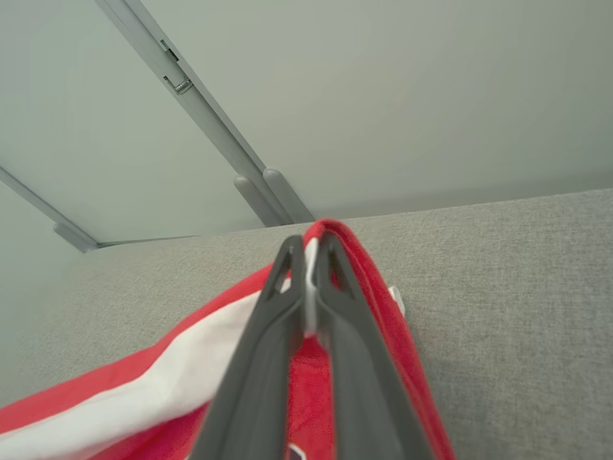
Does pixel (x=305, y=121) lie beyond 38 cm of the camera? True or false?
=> True.
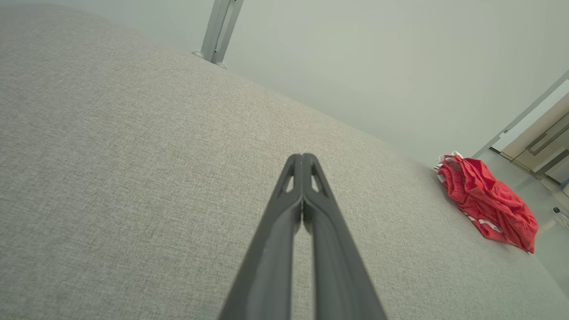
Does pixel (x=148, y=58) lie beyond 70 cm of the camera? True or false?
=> False.
